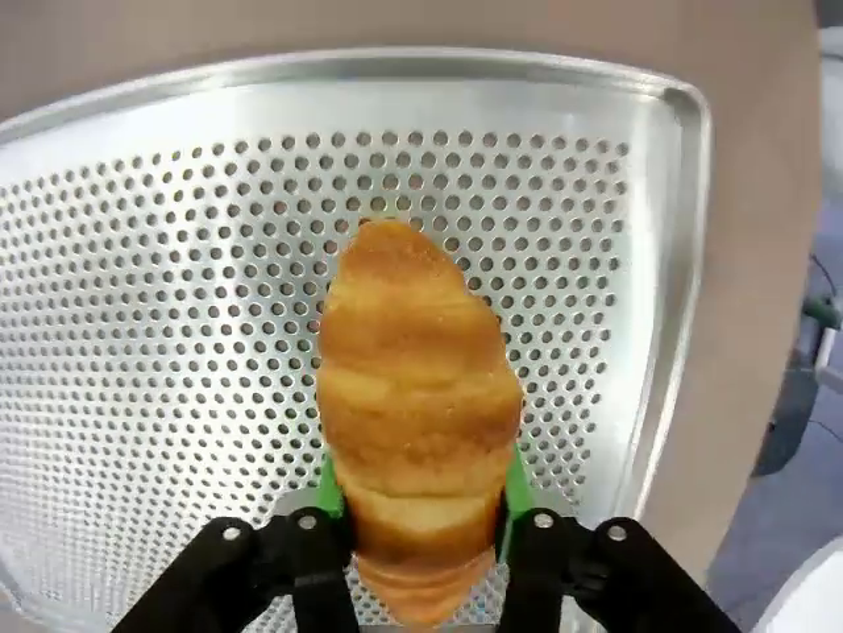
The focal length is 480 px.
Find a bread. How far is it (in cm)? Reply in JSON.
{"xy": [419, 392], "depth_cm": 10.6}
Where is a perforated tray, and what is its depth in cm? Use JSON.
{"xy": [182, 207], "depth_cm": 14.8}
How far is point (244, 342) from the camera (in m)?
0.17
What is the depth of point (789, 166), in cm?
15.7
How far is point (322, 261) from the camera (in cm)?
15.9
